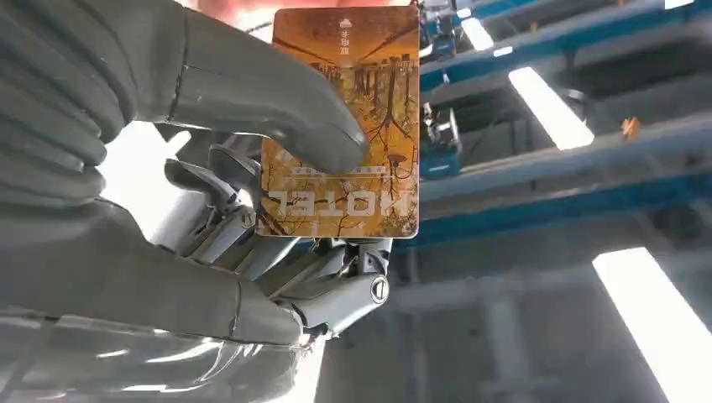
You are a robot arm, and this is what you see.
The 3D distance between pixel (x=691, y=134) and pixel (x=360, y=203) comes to 243.8 centimeters.
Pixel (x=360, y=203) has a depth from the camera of 13.1 centimeters.
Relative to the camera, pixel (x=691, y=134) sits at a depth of 183.6 centimeters.
